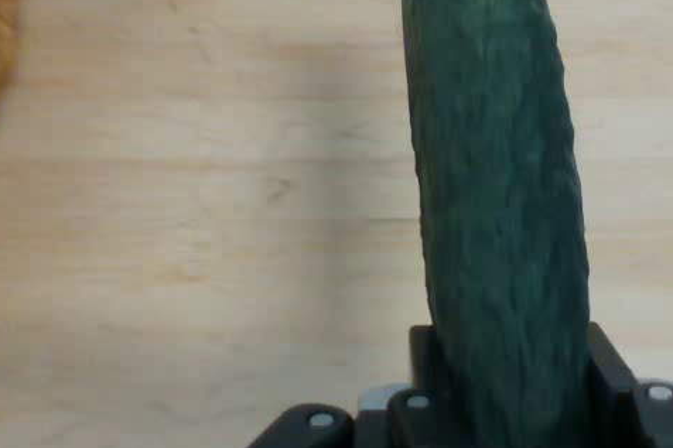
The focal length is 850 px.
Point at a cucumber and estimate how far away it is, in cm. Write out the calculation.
Pixel: (505, 257)
Edges: (422, 227), (582, 211)
Apparent span = √((582 − 422)² + (227 − 211)²) = 161 px
Actual span ≈ 3.2 cm
Distance from the camera = focal length × actual span ÷ apparent span = 850 × 3.2 ÷ 161 = 16.9 cm
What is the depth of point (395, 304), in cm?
31.6
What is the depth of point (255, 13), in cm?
34.3
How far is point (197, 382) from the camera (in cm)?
31.0
